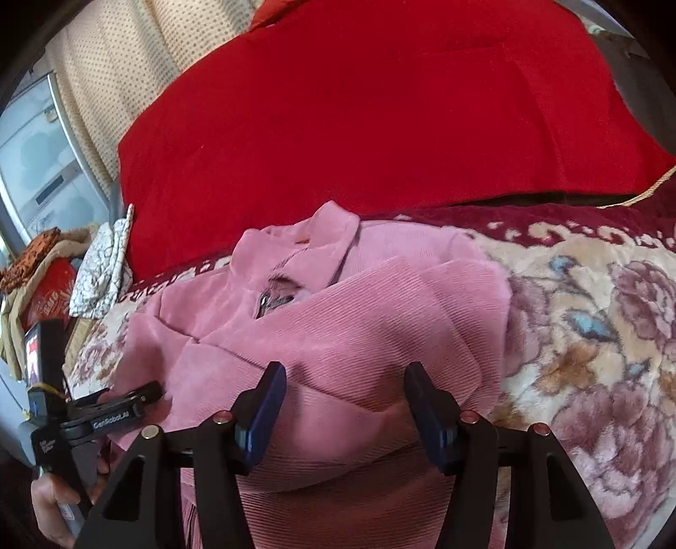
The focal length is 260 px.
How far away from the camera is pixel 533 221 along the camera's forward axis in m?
0.225

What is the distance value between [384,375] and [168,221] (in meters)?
0.615

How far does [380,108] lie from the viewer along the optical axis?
307 mm

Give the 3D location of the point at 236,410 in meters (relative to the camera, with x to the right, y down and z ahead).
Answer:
(-0.037, 0.040, 0.081)

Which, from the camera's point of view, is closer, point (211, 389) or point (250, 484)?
point (250, 484)

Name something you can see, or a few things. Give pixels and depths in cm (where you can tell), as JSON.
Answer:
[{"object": "flowered blanket", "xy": [592, 338]}, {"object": "pink ribbed jacket", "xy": [338, 330], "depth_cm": 14.2}, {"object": "large red cushion", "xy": [380, 106], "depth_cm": 30.6}]

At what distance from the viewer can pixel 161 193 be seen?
496 mm

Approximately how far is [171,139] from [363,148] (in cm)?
49.5

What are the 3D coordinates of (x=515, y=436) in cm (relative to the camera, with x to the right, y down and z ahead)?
(5.8, 4.7, 6.4)

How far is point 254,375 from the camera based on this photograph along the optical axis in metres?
0.129

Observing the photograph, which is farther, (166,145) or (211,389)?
(166,145)

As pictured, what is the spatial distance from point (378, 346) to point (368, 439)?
0.156ft

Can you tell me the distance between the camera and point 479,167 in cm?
27.9

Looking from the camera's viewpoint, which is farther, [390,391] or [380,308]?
[380,308]

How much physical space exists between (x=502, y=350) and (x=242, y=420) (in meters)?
0.128

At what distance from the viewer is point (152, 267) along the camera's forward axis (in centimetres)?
55.3

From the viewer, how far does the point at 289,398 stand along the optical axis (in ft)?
0.375

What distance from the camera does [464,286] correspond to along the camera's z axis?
0.141 m
